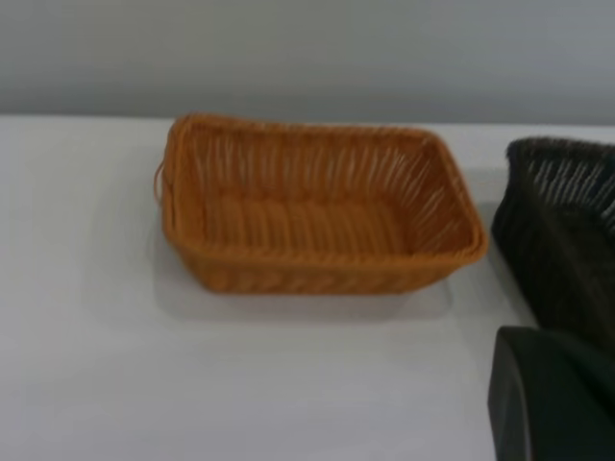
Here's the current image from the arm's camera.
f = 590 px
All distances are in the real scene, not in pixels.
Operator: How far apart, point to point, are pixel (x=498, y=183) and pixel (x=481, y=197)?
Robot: They're about 3.9 cm apart.
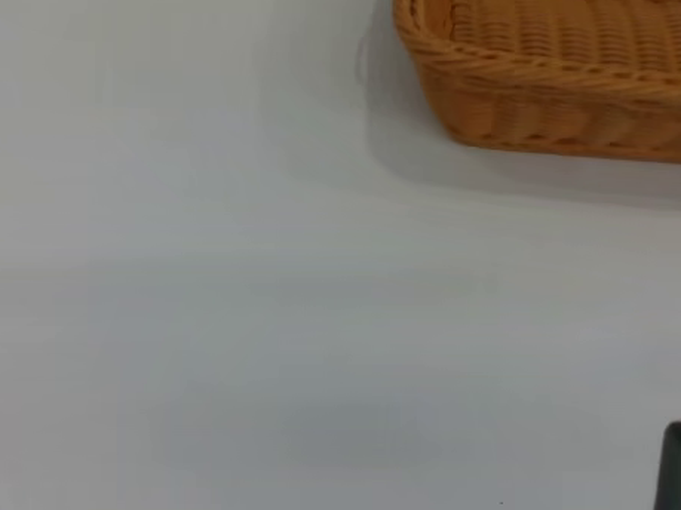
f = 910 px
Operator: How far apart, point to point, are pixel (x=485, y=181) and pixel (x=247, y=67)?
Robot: They're about 15.5 cm apart.
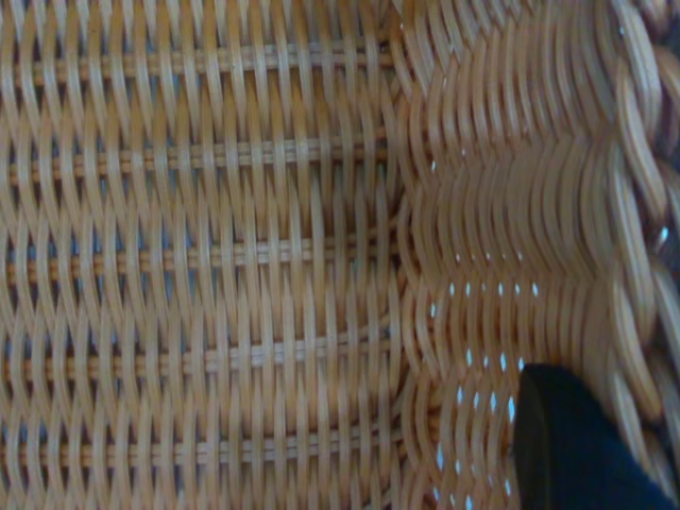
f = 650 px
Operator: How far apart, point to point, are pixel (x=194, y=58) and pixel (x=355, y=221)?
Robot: They're about 5.6 cm apart.
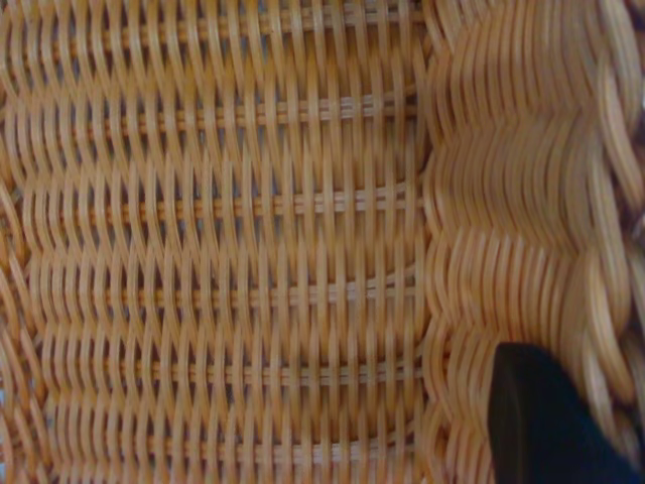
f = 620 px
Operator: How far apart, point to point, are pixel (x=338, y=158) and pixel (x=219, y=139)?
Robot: They're about 3.3 cm apart.
